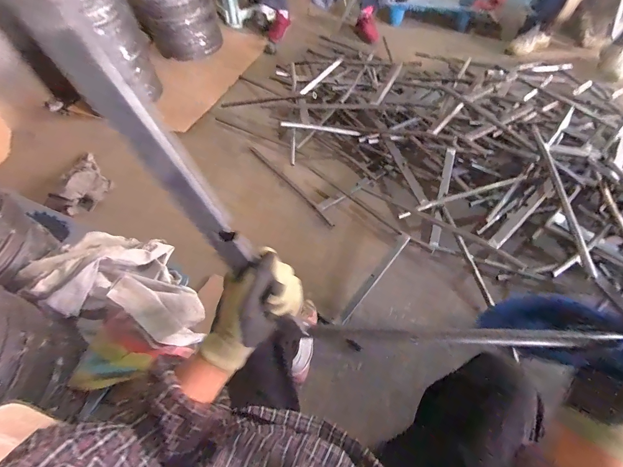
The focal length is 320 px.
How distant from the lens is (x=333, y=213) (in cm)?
129.1

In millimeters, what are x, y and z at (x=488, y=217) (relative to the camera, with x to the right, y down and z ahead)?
(615, -55, 1069)

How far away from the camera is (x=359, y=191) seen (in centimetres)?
125.5

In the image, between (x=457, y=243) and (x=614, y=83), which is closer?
(x=457, y=243)

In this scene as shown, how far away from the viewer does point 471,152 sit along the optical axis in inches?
46.54

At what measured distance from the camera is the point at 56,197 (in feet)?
4.438

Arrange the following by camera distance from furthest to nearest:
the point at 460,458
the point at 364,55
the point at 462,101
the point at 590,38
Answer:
the point at 590,38 > the point at 364,55 > the point at 462,101 > the point at 460,458

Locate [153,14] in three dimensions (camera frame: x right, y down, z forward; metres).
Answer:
(-0.851, -1.188, 1.782)

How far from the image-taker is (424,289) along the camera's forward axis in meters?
1.050

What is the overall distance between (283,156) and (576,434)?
134.0 centimetres

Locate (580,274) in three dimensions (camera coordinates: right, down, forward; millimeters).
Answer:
(854, 131, 965)

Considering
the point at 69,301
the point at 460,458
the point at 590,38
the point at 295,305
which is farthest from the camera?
the point at 590,38

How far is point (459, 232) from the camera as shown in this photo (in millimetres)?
1085

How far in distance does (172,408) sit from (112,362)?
2.062ft

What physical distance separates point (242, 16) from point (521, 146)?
6.377 ft

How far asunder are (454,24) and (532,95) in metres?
1.003

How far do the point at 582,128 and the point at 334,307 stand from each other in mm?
1325

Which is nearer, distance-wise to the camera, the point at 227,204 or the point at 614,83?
the point at 227,204

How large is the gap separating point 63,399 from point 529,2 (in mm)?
3047

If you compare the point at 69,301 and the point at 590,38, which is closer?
the point at 69,301

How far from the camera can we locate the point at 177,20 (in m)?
1.851

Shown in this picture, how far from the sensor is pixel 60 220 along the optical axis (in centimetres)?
125.0

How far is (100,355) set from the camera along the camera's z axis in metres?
0.828
